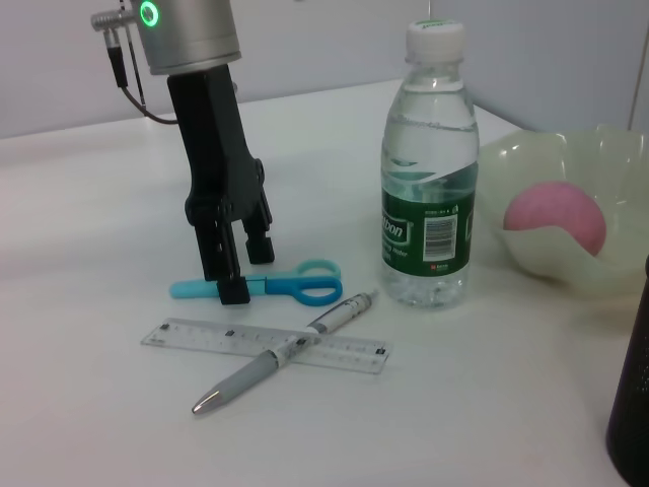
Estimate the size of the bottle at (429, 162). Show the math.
Physical size ≈ 18.0 cm
Opposite edges: (420, 306), (438, 21)
Apparent size = sqrt((438 - 420)^2 + (306 - 21)^2) = 286 px
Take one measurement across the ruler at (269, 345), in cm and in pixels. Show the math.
Physical size ≈ 15.6 cm
Opposite edges: (151, 332), (386, 358)
Apparent size = sqrt((386 - 151)^2 + (358 - 332)^2) = 236 px
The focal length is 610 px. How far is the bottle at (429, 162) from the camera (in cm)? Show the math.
Distance = focal length * physical size / apparent size = 610 * 18.0 / 286 = 38.4 cm
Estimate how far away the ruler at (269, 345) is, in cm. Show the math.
Distance = focal length * physical size / apparent size = 610 * 15.6 / 236 = 40.3 cm
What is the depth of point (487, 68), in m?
0.76
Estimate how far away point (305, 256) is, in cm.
48.5
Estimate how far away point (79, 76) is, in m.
0.75
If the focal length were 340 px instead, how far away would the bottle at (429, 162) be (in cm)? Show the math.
Distance = focal length * physical size / apparent size = 340 * 18.0 / 286 = 21.4 cm
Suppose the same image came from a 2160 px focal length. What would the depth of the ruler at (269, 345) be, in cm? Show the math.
Distance = focal length * physical size / apparent size = 2160 * 15.6 / 236 = 142.8 cm
